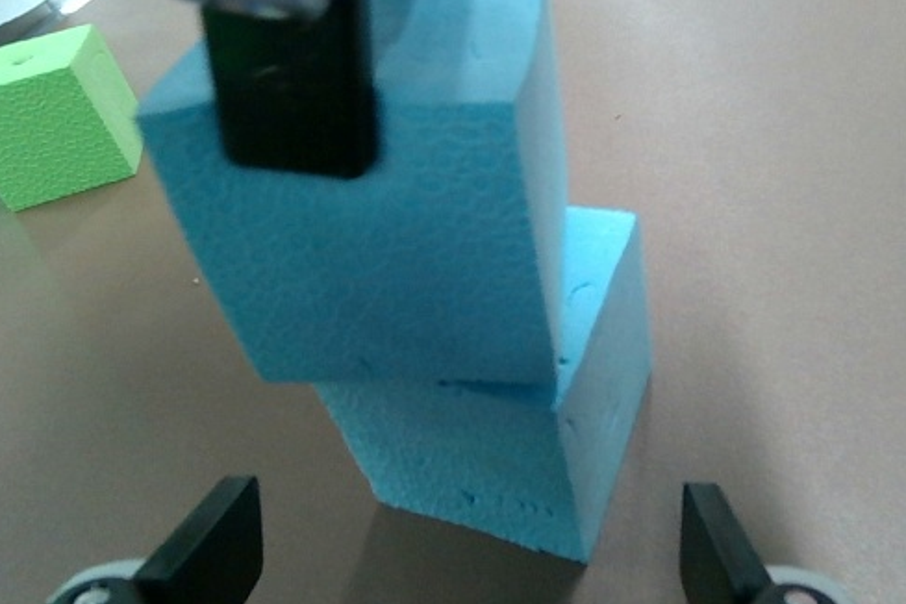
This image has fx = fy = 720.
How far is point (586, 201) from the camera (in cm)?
27.7
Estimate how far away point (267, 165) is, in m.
0.10
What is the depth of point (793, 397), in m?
0.19
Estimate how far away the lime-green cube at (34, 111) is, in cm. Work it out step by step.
True span ≈ 7.5 cm
Opposite edges: (14, 44), (60, 196)
Apparent span = √((60 - 14)² + (196 - 44)²) = 159 px
Depth = focal length × true span / apparent span = 720 × 7.5 / 159 = 34.0 cm
